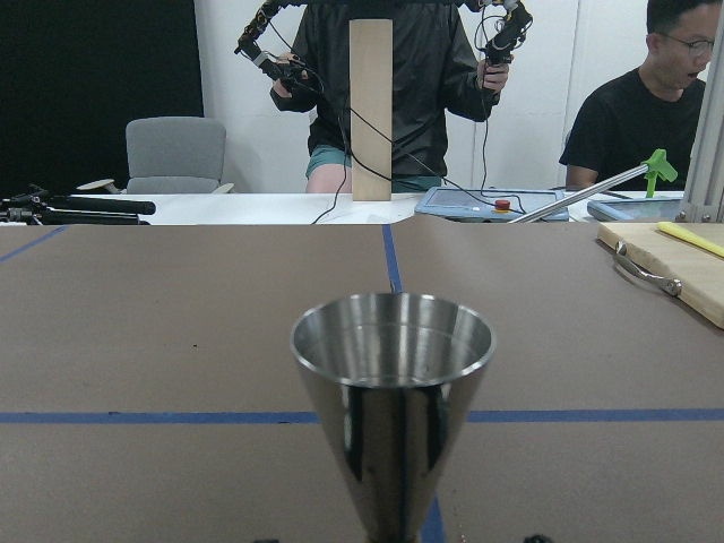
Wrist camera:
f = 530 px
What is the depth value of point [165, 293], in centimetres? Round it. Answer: 46 centimetres.
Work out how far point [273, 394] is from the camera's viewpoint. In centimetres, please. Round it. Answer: 31 centimetres.
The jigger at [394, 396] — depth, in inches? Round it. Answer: 4 inches.
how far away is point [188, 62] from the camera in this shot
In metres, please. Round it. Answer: 2.22 metres.
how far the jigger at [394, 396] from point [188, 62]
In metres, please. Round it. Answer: 2.43 metres.
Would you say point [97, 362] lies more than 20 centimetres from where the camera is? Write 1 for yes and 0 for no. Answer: 1
